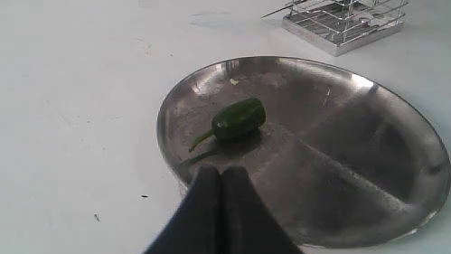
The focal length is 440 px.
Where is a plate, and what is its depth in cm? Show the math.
Location: (352, 173)
Opposite edges: (179, 80), (435, 215)
Apparent size = sqrt((435 - 179)**2 + (215 - 80)**2) = 289 px
Physical size ~ 25.4 cm
Distance = focal length * physical size / apparent size = 440 * 25.4 / 289 = 38.7 cm
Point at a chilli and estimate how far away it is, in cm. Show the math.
Location: (237, 119)
Opposite edges: (193, 143), (264, 108)
Apparent size = sqrt((264 - 193)**2 + (143 - 108)**2) = 79 px
Physical size ~ 7.3 cm
Distance = focal length * physical size / apparent size = 440 * 7.3 / 79 = 40.7 cm
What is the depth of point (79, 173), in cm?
35.1
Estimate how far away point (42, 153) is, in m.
0.370
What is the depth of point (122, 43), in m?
0.554
